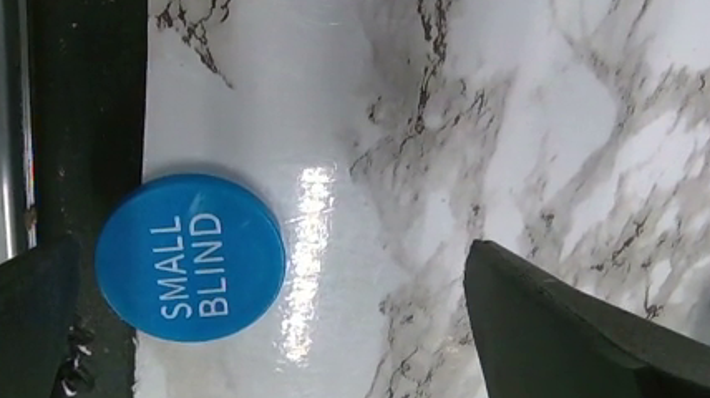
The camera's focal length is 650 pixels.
- depth from camera for the blue disc
- 168 millimetres
- How wide should I open the fingers to get around the blue disc?
- 49 millimetres
